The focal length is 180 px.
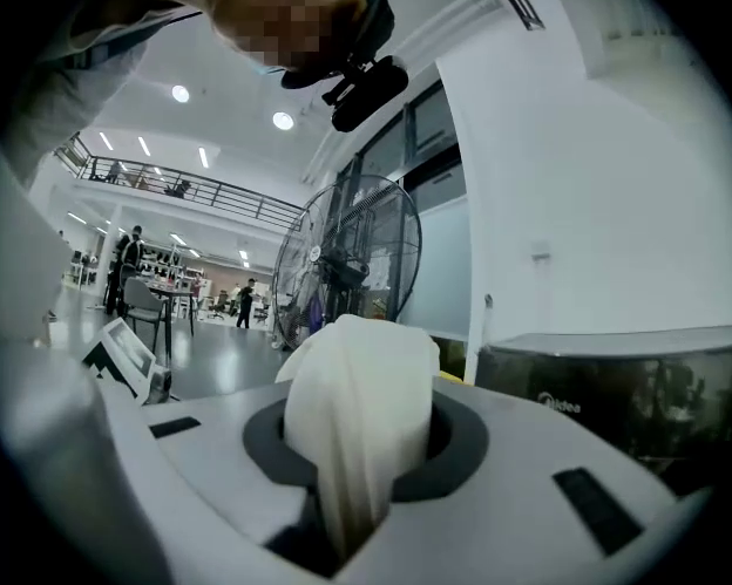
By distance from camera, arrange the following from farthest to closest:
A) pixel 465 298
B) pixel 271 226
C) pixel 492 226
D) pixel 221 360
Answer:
pixel 271 226 > pixel 221 360 > pixel 465 298 > pixel 492 226

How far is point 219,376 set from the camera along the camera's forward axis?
141.5 centimetres

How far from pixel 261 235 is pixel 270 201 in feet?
3.804

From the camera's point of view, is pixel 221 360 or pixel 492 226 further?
pixel 221 360

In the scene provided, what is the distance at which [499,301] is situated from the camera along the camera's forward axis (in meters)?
0.773

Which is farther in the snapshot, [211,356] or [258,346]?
[258,346]

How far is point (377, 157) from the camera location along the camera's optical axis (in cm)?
292.3

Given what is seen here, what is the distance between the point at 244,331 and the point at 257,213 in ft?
10.467

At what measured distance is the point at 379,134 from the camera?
2988 millimetres

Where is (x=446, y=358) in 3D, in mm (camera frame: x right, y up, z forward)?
(755, -628, 1546)

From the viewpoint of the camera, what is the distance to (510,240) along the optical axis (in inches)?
29.42

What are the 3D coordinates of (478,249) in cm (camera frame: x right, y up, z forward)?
(63.7, 24.3, 89.0)

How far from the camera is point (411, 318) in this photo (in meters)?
1.700

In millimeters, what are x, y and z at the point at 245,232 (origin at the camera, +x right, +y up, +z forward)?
(-3254, 1580, 4128)

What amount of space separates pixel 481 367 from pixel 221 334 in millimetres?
4157

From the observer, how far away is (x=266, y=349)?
2.740 m

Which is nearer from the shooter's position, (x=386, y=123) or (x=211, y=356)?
(x=211, y=356)

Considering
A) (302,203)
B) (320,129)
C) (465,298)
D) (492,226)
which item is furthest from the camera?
(302,203)

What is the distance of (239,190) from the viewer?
3.935 meters

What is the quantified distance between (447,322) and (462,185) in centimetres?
132.2

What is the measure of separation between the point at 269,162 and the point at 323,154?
1847mm

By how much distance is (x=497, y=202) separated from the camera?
31.85 inches

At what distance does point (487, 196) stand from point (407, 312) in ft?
4.018
